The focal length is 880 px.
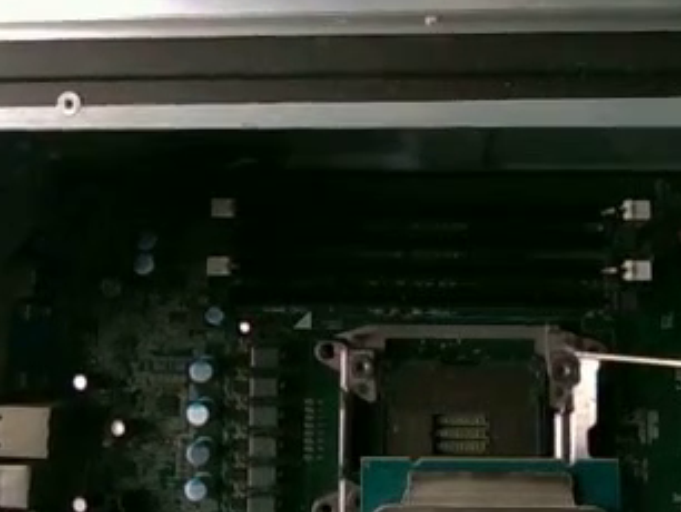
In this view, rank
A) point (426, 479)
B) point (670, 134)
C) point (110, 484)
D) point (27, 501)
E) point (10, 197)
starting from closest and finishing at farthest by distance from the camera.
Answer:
point (426, 479)
point (670, 134)
point (10, 197)
point (27, 501)
point (110, 484)

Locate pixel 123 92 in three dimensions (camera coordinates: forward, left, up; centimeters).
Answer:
(17.8, 4.4, 3.3)

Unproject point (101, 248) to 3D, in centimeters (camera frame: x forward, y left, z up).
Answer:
(33.3, 8.9, 0.3)

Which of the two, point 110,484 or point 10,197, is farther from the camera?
point 110,484

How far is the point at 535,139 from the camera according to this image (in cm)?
26.1

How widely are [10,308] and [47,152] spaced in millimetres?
70

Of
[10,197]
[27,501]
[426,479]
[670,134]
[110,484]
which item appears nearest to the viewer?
[426,479]

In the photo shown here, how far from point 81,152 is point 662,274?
20.4 centimetres

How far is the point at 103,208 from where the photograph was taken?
0.334 meters

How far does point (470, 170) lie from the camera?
1.035 feet

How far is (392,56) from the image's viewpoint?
169 millimetres

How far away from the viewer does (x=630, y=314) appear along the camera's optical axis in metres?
0.308

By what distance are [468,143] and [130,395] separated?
15.7 centimetres

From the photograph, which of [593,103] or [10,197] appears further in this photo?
[10,197]

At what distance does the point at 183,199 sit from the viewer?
32.9 centimetres

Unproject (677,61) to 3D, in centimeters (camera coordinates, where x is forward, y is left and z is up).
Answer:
(16.2, -6.4, 3.7)

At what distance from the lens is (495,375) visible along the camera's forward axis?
31.1cm

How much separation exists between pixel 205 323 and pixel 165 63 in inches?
6.44

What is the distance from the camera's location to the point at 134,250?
331 mm

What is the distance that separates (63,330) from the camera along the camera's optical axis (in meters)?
0.334

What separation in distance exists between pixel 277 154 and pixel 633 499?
17.2cm

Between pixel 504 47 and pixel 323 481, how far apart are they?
19.7 cm

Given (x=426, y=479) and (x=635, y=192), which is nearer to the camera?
(x=426, y=479)
